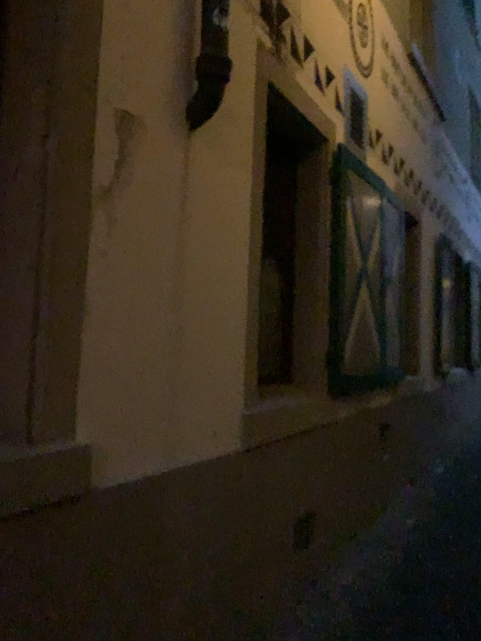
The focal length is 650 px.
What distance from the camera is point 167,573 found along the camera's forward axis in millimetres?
2239

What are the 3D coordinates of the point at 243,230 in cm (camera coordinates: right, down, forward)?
(1, -38, 276)

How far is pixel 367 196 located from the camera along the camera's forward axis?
14.3 feet

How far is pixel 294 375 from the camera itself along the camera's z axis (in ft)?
12.6

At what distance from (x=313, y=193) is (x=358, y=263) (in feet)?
1.95

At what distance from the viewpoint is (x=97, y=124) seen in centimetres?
189

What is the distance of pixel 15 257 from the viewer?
5.68 feet

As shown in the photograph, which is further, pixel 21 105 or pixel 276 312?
pixel 276 312

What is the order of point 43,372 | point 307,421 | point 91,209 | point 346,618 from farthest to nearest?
point 307,421 > point 346,618 > point 91,209 > point 43,372

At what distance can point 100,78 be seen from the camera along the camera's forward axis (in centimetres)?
189

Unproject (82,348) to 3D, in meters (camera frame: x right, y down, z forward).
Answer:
(-0.45, 0.08, 1.87)

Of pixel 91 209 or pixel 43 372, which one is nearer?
pixel 43 372

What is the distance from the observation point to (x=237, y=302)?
2.74 m

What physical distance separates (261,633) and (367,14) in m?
4.14

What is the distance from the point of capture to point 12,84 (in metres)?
1.79

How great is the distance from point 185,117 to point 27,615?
1612 mm

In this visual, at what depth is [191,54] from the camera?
7.43 feet

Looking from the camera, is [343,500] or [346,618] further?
[343,500]

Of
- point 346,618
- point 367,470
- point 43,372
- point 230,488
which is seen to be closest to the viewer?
point 43,372

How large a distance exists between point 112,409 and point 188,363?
471 mm

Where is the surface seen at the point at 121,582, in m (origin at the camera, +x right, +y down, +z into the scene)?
(-0.35, 0.78, 2.00)

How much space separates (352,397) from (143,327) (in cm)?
239

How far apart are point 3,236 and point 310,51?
8.15 feet
